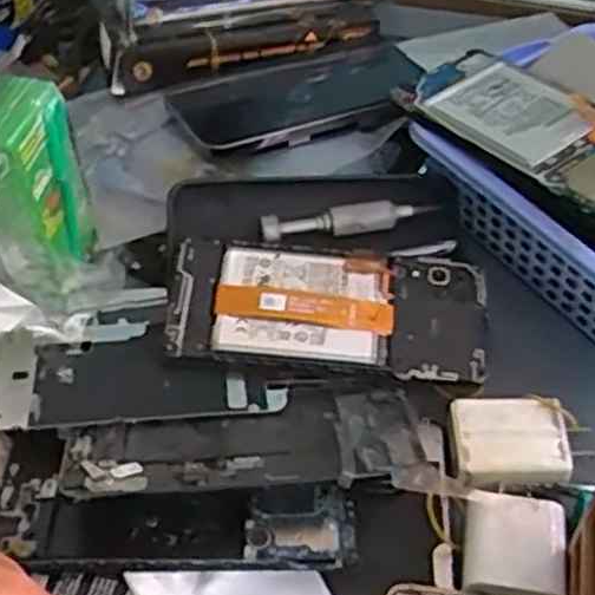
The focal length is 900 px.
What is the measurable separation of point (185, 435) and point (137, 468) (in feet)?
0.10

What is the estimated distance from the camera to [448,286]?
46.1cm

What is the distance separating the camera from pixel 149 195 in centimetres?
51.3

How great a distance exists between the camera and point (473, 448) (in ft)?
1.35

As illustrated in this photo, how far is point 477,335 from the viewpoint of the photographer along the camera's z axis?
0.45m

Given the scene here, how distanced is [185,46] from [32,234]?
18.7 cm

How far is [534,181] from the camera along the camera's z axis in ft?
1.42

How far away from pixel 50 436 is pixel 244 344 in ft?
0.33

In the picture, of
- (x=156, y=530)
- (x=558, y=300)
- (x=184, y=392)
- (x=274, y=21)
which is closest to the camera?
(x=156, y=530)

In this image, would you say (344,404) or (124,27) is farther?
(124,27)

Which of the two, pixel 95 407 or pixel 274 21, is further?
pixel 274 21

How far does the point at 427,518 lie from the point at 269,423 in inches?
3.27

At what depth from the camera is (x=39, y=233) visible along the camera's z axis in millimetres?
454

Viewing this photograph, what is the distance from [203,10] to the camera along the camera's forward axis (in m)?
0.56

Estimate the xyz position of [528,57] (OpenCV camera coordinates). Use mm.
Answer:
(133, -139, 515)

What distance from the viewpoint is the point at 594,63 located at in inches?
19.43

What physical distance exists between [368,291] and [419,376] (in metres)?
0.05

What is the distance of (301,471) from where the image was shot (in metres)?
0.39

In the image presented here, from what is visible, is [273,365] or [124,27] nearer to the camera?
[273,365]

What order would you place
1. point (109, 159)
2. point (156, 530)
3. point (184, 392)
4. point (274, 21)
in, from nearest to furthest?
point (156, 530) → point (184, 392) → point (109, 159) → point (274, 21)

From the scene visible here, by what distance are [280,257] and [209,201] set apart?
56mm

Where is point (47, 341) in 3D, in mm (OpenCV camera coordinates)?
(-124, 22, 452)

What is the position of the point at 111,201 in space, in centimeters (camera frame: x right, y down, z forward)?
(-10.7, -5.5, 51.7)
